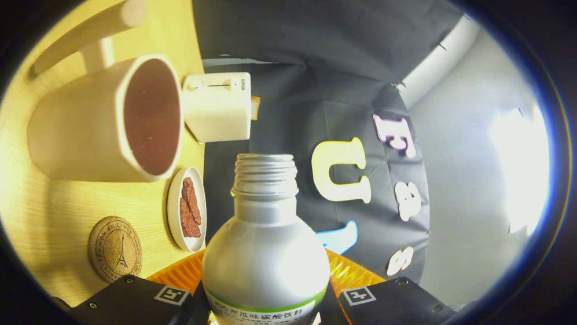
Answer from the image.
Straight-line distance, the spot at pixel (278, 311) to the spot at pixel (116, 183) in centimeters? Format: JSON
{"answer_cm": 19.8}
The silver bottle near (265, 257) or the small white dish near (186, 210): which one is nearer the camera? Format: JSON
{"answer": "silver bottle"}
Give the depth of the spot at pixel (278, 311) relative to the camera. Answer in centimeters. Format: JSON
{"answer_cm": 5.8}
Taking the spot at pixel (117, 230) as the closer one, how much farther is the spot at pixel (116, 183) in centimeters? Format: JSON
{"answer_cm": 2.2}
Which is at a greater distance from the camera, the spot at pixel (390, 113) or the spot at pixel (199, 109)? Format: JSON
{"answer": "spot at pixel (390, 113)"}
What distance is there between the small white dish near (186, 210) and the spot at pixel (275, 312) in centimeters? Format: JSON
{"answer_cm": 30.0}
